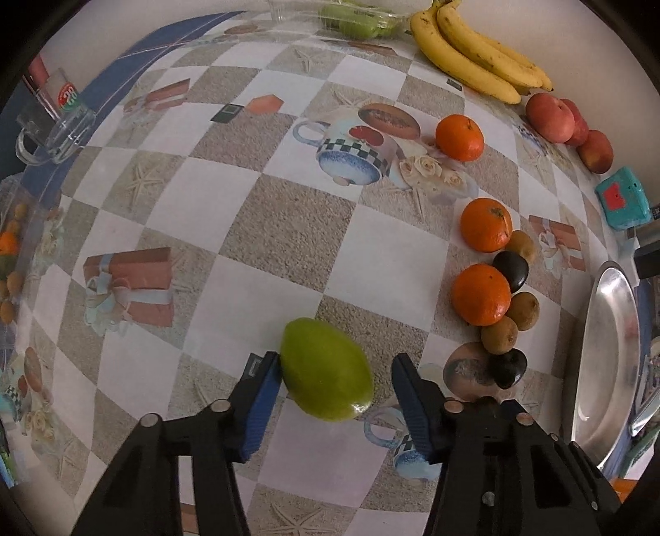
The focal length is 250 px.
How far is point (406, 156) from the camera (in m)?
0.161
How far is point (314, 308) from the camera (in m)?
0.136
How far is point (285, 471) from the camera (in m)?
0.117
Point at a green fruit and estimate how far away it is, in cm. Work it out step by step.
Pixel: (326, 373)
Endpoints: (282, 374), (367, 362)
Apparent size = √((367 - 282)² + (374 - 362)²) = 86 px
Actual size ≈ 3.7 cm
Depth = focal length × actual size / apparent size = 250 × 3.7 / 86 = 10.8 cm
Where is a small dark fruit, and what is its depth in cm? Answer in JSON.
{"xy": [510, 263], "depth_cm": 13.4}
